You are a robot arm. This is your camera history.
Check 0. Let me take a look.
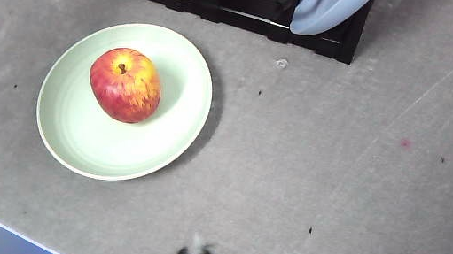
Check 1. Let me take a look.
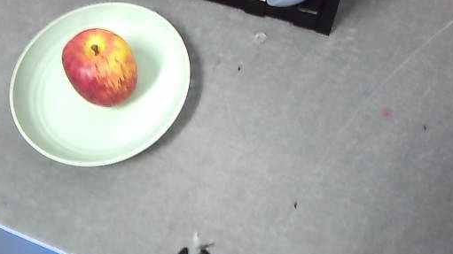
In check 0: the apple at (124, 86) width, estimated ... 0.07 meters.
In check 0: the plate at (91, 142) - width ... 0.20 meters.
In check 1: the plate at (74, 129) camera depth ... 0.44 meters.
